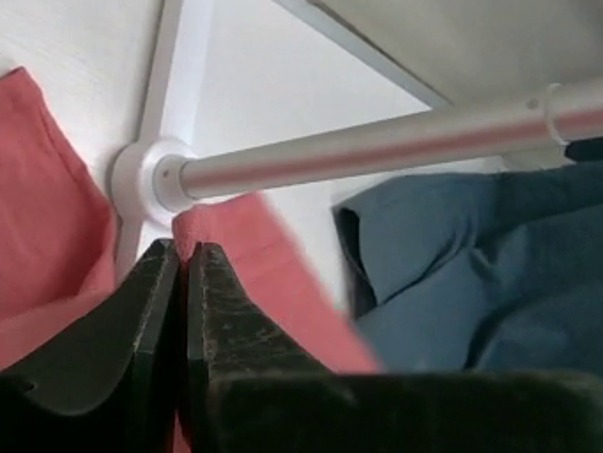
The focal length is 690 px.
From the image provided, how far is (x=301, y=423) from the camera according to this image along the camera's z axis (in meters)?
0.033

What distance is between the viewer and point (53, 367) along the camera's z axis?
78 mm

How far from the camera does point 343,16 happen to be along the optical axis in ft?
2.074

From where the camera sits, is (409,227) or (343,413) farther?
(409,227)

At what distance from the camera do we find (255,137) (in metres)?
0.521

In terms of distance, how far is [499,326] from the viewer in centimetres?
69.6

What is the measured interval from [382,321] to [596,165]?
0.301 meters

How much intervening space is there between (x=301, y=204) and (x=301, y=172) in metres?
0.202

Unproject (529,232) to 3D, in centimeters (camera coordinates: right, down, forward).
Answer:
(22.3, 0.5, 71.7)

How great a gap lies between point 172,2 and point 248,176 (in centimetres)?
16.2

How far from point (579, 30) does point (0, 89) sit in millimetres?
509

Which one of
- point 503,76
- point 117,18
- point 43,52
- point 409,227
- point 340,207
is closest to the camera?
point 43,52

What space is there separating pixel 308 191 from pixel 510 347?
27.0 cm

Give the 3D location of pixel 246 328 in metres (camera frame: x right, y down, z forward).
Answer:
(-0.008, 0.014, 0.095)

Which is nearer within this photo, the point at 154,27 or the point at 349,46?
the point at 154,27

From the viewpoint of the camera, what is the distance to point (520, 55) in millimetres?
688

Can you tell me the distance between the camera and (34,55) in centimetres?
38.6

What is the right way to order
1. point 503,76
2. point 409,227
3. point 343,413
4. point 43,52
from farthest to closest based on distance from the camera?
point 503,76, point 409,227, point 43,52, point 343,413

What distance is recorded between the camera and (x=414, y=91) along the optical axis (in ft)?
2.307

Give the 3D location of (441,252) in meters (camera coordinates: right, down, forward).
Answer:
(0.129, 0.023, 0.675)

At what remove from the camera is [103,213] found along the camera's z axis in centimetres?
40.3

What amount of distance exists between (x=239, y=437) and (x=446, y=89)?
29.95 inches

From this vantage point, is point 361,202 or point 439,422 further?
point 361,202
